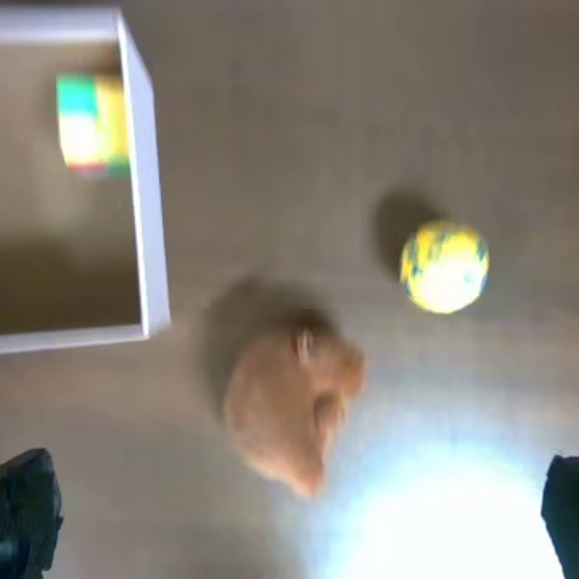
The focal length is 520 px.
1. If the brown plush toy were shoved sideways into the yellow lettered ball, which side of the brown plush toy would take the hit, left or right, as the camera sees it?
right
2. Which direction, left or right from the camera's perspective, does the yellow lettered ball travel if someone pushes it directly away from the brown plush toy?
right
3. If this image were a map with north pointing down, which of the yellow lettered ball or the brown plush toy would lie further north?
the brown plush toy
